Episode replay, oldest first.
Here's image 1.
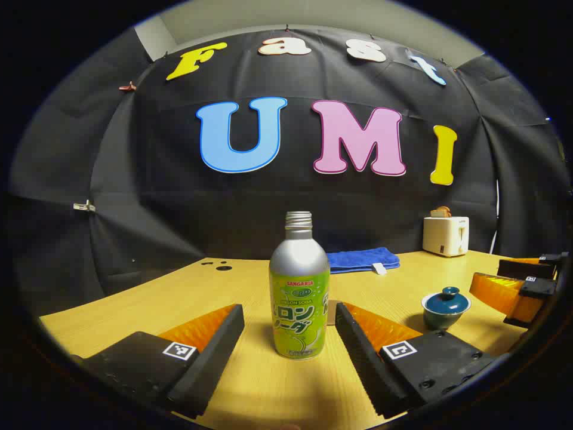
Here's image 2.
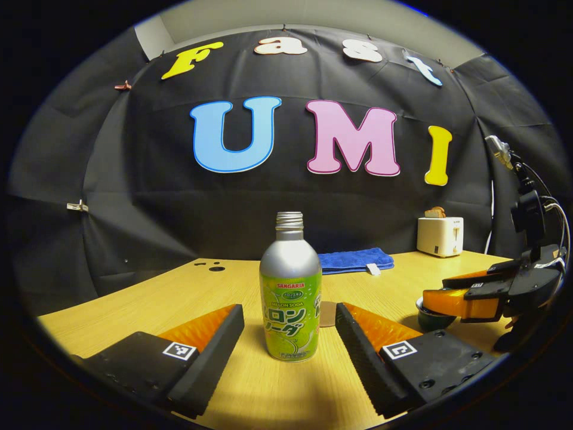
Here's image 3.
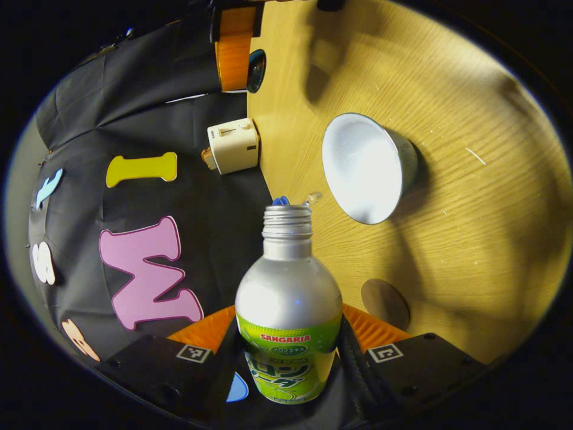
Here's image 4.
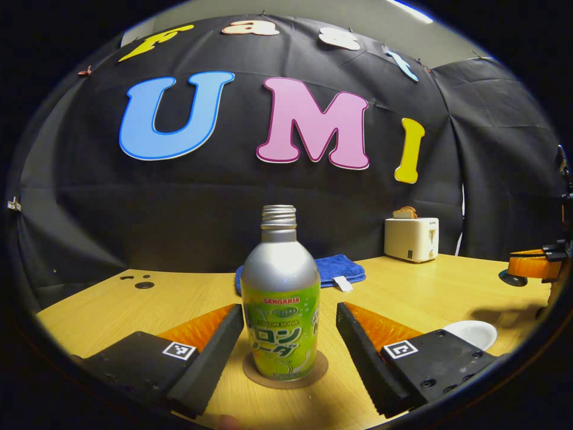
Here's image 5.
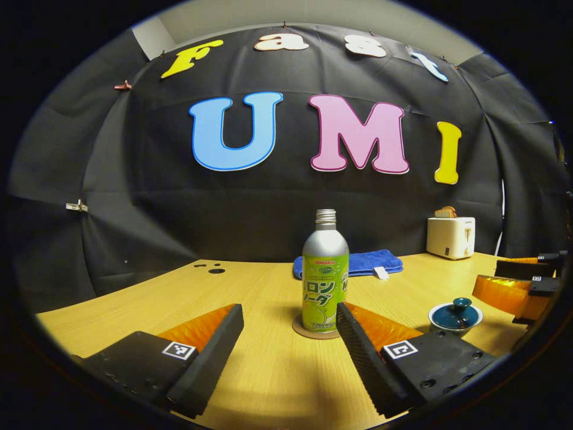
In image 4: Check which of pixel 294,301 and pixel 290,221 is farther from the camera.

Of pixel 294,301 and pixel 290,221, the one sitting further away is pixel 290,221.

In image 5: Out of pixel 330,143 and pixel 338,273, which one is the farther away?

Of pixel 330,143 and pixel 338,273, the one sitting further away is pixel 330,143.

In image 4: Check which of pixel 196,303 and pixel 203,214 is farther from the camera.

Comparing pixel 203,214 and pixel 196,303, the more distant object is pixel 203,214.

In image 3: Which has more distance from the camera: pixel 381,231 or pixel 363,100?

Between pixel 363,100 and pixel 381,231, the greater distance from the camera belongs to pixel 381,231.

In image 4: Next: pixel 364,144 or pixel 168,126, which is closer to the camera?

In the comparison between pixel 364,144 and pixel 168,126, the closer to the camera is pixel 168,126.

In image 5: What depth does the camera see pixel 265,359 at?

Pixel 265,359 appears at a camera distance of 179 mm.

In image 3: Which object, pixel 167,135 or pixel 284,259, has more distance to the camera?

Between pixel 284,259 and pixel 167,135, the one that lies farther from the camera is pixel 167,135.

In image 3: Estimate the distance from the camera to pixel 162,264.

The scene depth at pixel 162,264 is 451 mm.

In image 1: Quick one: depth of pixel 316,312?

The camera is separated from pixel 316,312 by 173 mm.

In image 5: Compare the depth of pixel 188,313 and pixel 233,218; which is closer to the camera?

Of the two, pixel 188,313 and pixel 233,218, the one nearest the camera is pixel 188,313.

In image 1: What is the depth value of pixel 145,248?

The distance from the camera to pixel 145,248 is 592 mm.

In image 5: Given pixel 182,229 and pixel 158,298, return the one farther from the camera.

For pixel 182,229 versus pixel 158,298, the deeper object is pixel 182,229.

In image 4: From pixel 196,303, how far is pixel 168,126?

distance from pixel 196,303 to pixel 168,126 is roughly 490 mm

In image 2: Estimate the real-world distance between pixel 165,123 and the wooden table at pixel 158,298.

A string stretched from pixel 165,123 to the wooden table at pixel 158,298 would measure 683 mm.

